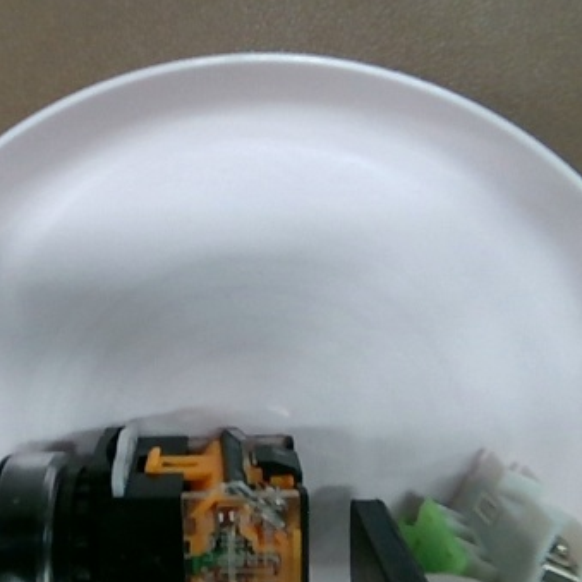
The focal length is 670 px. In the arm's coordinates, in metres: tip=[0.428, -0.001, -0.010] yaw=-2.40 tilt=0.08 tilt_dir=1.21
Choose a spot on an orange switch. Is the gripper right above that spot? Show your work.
Orange switch: at (157, 539)
Going straight down, the gripper lands at: (165, 517)
Offset right in the picture ≈ 0.002 m
Offset up in the picture ≈ 0.011 m, ignoring height (the point only appears below the landing spot because of the viewpoint)
Picture right, in the arm's axes = (cos(yaw), sin(yaw)) = (cos(-2.40), sin(-2.40)) = (-0.737, -0.675)
Picture up, in the arm's axes = (-sin(yaw), cos(yaw)) = (0.675, -0.737)
Move = offset right × picture right + offset up × picture up = 0.002 × (-0.737, -0.675) + 0.011 × (0.675, -0.737) = (0.006, -0.009) m
Goal = tip + move = (0.428, -0.001) + (0.006, -0.009) = (0.434, -0.010) m
Distance to move = √(0.006² + (-0.009)²) = 0.011 m
Lined up (within 0.02 m)? 0.011 < 0.02, so yes
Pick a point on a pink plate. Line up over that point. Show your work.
Pink plate: at (273, 237)
Going straight down, the gripper lands at: (165, 517)
Offset right in the picture ≈ 0.026 m
Offset up in the picture ≈ 0.070 m
Picture right, in the arm's axes = (cos(yaw), sin(yaw)) = (cos(-2.40), sin(-2.40)) = (-0.737, -0.675)
Picture up, in the arm's axes = (-sin(yaw), cos(yaw)) = (0.675, -0.737)
Move = offset right × picture right + offset up × picture up = 0.026 × (-0.737, -0.675) + 0.070 × (0.675, -0.737) = (0.028, -0.069) m
Goal = tip + move = (0.428, -0.001) + (0.028, -0.069) = (0.456, -0.070) m
Distance to move = √(0.028² + (-0.069)²) = 0.074 m
Lined up already (within 0.02 m)? 0.074 ≥ 0.02, so no
